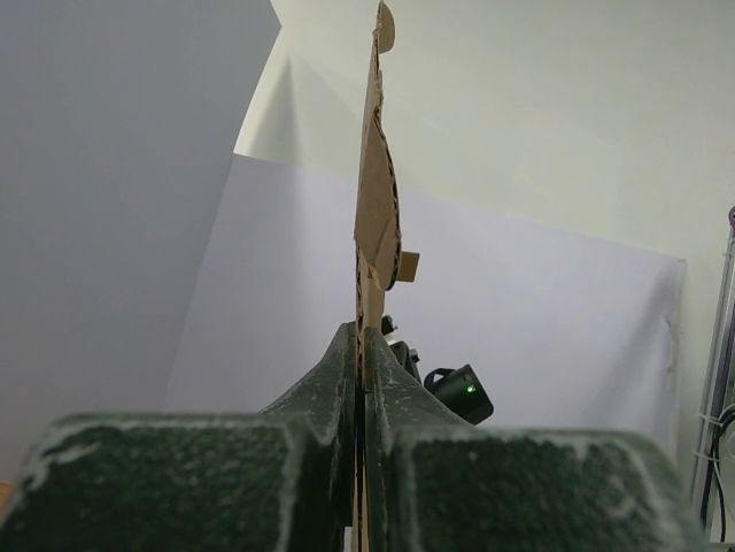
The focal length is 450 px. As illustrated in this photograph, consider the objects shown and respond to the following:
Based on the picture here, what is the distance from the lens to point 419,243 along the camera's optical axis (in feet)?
3.142

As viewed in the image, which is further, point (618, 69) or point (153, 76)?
point (618, 69)

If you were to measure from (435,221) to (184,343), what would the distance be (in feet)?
1.968

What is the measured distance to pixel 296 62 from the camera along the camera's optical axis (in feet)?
3.430

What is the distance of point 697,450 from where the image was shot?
30.36 inches

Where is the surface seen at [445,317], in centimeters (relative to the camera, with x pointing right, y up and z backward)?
(16.1, -8.0, -92.6)

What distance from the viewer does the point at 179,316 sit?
94.7 centimetres

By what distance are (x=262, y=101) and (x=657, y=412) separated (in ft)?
3.503

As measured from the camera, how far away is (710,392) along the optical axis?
2.553 ft

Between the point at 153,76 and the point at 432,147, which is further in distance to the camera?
the point at 432,147

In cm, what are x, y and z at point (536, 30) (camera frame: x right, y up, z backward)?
(39.9, 58.2, -104.3)

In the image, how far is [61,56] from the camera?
556mm

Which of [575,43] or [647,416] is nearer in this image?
[647,416]

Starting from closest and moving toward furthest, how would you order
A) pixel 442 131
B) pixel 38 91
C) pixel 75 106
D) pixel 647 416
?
pixel 38 91 → pixel 75 106 → pixel 647 416 → pixel 442 131

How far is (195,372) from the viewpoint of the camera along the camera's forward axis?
37.42 inches

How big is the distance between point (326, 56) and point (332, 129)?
18.2 cm

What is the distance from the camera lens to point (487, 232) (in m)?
0.959

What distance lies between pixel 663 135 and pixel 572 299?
0.436m

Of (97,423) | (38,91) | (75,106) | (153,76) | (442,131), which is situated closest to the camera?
(97,423)

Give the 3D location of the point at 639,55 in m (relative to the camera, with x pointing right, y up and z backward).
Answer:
(0.626, 0.512, -1.022)

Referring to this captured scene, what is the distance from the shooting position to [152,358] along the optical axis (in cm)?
89.0

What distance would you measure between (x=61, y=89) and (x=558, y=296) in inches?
35.83

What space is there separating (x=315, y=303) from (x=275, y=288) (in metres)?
0.093
